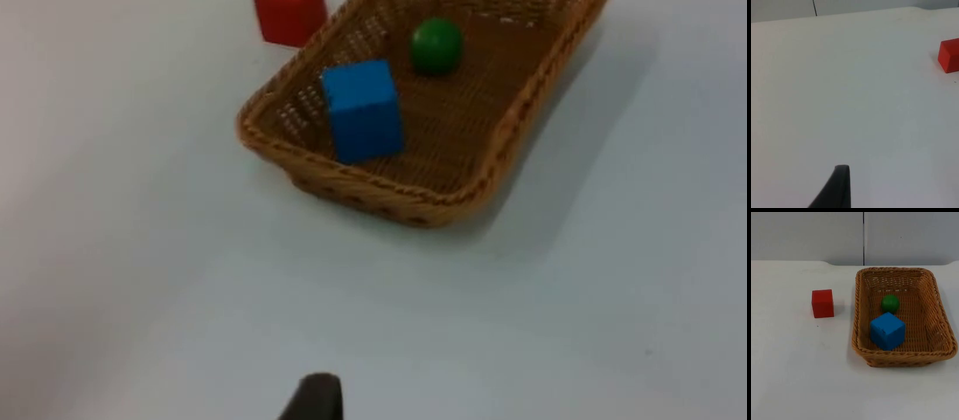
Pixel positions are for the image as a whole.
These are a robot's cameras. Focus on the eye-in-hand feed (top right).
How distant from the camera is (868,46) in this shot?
64.5cm

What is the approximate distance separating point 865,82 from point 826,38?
0.635ft

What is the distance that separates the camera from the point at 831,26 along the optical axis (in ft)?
2.349

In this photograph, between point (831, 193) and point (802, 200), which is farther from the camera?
point (802, 200)

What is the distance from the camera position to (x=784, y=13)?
74.1 cm

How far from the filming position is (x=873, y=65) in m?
0.597

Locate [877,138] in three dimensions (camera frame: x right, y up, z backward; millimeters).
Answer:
(39, -62, -468)

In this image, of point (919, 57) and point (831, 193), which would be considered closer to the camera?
point (831, 193)

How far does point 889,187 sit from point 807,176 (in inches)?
5.24

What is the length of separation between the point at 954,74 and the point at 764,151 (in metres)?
0.406

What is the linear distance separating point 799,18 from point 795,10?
2.3cm

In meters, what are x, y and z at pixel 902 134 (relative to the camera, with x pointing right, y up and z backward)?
(0.083, -0.054, -0.469)

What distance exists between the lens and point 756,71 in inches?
24.24

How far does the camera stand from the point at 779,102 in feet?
1.788

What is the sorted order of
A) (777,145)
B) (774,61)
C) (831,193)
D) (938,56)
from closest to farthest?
1. (831,193)
2. (777,145)
3. (938,56)
4. (774,61)

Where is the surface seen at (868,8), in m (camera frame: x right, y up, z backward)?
(0.038, 0.263, -0.746)

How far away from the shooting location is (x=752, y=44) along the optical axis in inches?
27.05

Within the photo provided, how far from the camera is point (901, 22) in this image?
2.303ft

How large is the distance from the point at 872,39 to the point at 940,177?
382 millimetres

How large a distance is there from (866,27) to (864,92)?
0.777ft

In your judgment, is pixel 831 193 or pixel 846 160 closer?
pixel 831 193

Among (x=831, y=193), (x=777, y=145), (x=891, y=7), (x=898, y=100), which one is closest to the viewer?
(x=831, y=193)

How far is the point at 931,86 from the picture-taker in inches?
21.28
